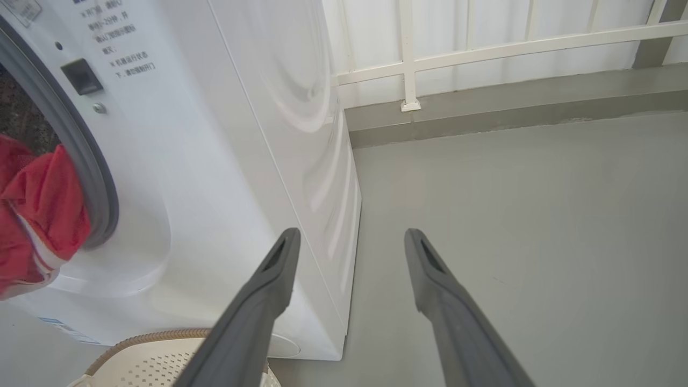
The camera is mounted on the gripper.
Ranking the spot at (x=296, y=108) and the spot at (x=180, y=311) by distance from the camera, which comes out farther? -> spot at (x=180, y=311)
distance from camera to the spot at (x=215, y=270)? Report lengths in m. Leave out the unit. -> 0.292
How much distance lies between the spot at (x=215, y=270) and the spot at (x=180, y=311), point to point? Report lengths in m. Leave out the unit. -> 0.143
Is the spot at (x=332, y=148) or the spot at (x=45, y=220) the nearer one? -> spot at (x=45, y=220)
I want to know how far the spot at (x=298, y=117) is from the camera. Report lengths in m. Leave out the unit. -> 0.323
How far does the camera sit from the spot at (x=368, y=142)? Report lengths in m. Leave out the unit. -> 1.052
